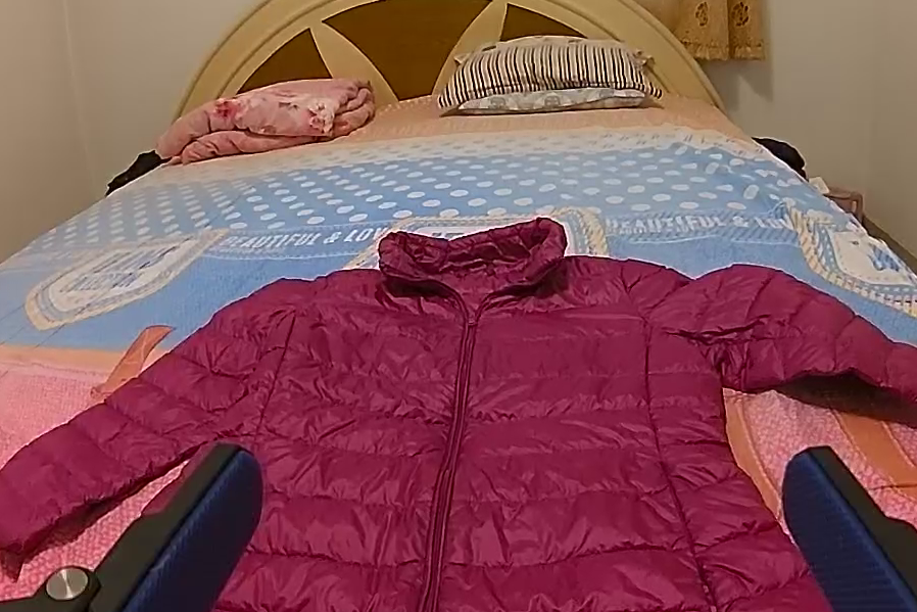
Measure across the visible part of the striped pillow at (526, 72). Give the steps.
Physical size: about 53.7 cm
Edge pixels: (450, 77), (647, 65)
Size in pixels = sqrt((647 - 450)^2 + (77 - 65)^2) = 197 px
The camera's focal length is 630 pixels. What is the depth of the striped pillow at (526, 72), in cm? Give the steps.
Distance from the camera = focal length * physical size / size in pixels = 630 * 53.7 / 197 = 171.7 cm
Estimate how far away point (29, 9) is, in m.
1.683
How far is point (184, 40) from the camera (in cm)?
193.9
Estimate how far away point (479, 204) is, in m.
0.949
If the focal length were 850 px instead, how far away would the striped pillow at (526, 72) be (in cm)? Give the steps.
Distance from the camera = focal length * physical size / size in pixels = 850 * 53.7 / 197 = 231.7 cm
